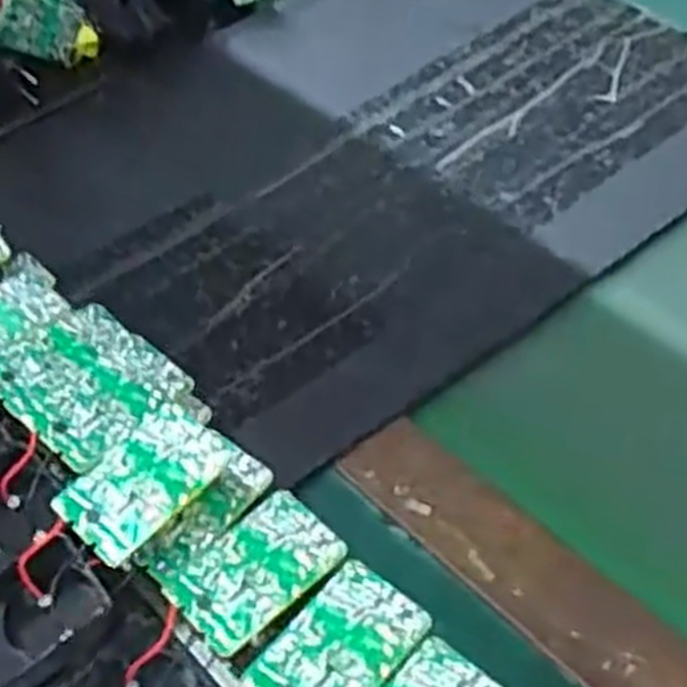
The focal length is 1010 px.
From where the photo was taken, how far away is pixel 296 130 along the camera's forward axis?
68.3 centimetres

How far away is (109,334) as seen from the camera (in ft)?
1.388

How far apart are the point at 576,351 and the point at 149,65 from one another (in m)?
0.370

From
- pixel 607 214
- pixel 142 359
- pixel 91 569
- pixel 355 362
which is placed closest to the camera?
pixel 91 569

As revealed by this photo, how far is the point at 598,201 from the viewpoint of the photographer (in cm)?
63.4

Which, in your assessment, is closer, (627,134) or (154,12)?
(627,134)

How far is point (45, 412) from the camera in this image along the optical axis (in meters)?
0.386

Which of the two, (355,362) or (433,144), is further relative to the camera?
(433,144)

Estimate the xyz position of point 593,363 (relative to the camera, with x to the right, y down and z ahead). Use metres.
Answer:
(0.129, 0.012, 0.558)

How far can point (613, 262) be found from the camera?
0.594 metres

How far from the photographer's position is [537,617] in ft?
1.512

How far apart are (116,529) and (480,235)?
328mm

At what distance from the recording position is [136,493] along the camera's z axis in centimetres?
36.8

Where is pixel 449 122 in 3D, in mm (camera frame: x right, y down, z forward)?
(66, -143, 689)

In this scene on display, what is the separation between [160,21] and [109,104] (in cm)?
8.1

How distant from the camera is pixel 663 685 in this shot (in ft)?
1.442

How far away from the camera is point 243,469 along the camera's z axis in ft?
1.320

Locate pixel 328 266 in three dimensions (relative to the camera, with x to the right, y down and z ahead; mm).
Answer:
(-10, -44, 601)

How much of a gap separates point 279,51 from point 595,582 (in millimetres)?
454

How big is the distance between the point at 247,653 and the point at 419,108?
1.453ft

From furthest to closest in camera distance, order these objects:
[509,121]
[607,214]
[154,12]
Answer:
[154,12]
[509,121]
[607,214]

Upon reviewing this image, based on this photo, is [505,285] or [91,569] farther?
[505,285]

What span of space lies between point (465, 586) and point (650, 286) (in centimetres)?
21.7
